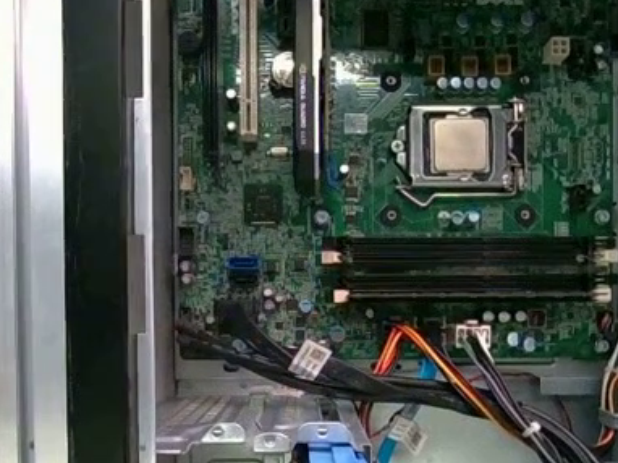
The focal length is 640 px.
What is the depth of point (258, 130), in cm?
34.7
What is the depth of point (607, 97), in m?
0.35
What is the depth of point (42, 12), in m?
0.37
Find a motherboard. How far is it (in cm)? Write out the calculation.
Position in the image: (395, 94)
Endpoints: (177, 146), (613, 146)
Span in the image = 613 - 177 = 436 px
Real span ≈ 24.3 cm
Depth = focal length · real span / span in the image = 640 · 24.3 / 436 = 35.7 cm
